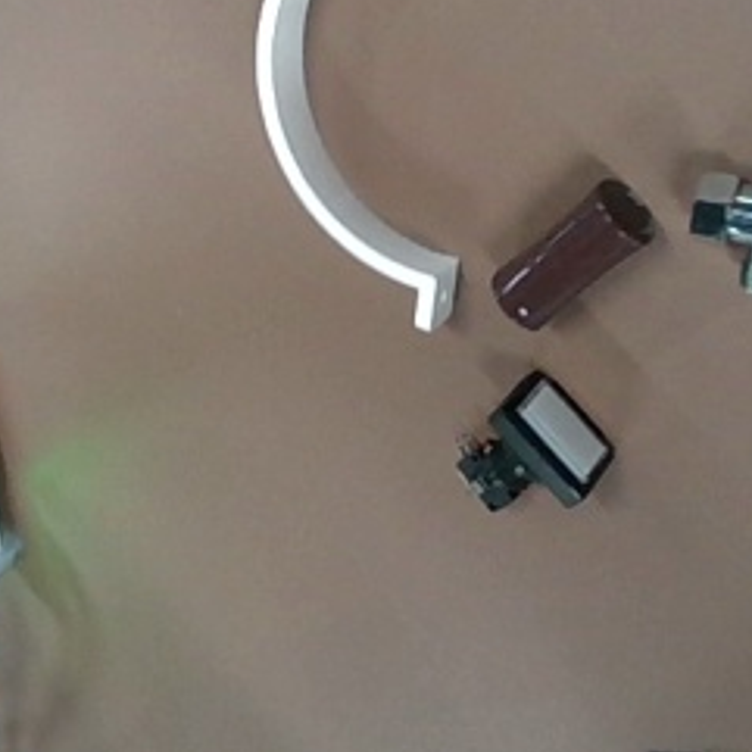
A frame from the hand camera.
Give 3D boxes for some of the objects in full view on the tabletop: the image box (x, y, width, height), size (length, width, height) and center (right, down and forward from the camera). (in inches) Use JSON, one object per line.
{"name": "dark brown cylinder", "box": [493, 178, 162, 153], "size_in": [2.5, 1.1, 0.9], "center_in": [3.0, -1.9, 18.4]}
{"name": "small black electronic component", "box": [456, 371, 159, 141], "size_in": [2.4, 1.9, 1.3], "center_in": [2.5, 1.3, 20.3]}

